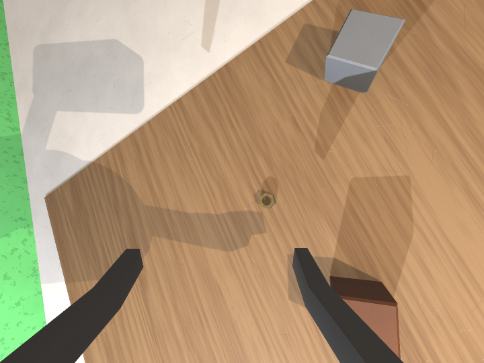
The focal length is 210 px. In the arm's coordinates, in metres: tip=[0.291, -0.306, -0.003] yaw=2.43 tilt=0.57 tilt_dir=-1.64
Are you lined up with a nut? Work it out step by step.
Nut: at (263, 204)
Going straight down, the gripper lands at: (245, 239)
Gap right in the picture ≈ 0.013 m
Gap up in the picture ≈ 0.026 m
Picture right, in the arm's axes = (cos(yaw), sin(yaw)) = (cos(2.43), sin(2.43)) = (-0.757, 0.653)
Picture up, in the arm's axes = (-sin(yaw), cos(yaw)) = (-0.653, -0.757)
Move = gap right × picture right + gap up × picture up = 0.013 × (-0.757, 0.653) + 0.026 × (-0.653, -0.757) = (-0.027, -0.011) m
New position = tip + move = (0.291, -0.306) + (-0.027, -0.011) = (0.264, -0.317) m
Length of the move = √((-0.027)² + (-0.011)²) = 0.029 m
Lined up (within 0.02 m)? 0.029 ≥ 0.02, so no
